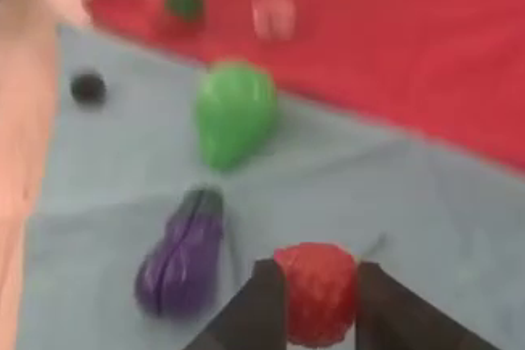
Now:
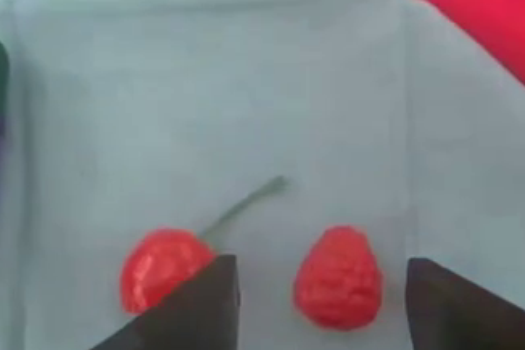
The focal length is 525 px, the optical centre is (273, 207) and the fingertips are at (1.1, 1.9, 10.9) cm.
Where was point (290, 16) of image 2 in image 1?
[367, 164]
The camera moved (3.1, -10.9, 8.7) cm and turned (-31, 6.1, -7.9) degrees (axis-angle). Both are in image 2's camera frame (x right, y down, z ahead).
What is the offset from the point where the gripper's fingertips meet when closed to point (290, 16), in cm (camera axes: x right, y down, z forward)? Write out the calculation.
In image 1: (367, 164)
Lens distortion: small
Without the rotation = (367, 164) rotated by (31, -6.1, 7.9) degrees = (351, -152)
Disparity in y = -152 − 16 = -168 px
Pixels from centre = -152 − 207 = -359 px
Depth = (focal length × move down − pixels from centre × move ahead) ÷ disparity = (525 × (-10.9) − (-359) × 8.7) ÷ (-168) = (-5722.5 − (-3123.3)) ÷ (-168) = -2599.2 ÷ (-168) = 15.5 cm
Right of the camera = (x − centre x) × depth ÷ focal length = (290 − 273) × 15.5 ÷ 525 = 0.5 cm
Down from the camera = (y − centre y) × depth ÷ focal length = (16 − 207) × 15.5 ÷ 525 = -5.6 cm
Offset = (right, down, depth) − fingertips = (0.5, -5.6, 15.5) − (1.1, 1.9, 10.9) = (-0.6, -7.5, 4.6) cm
Between the fingers? no
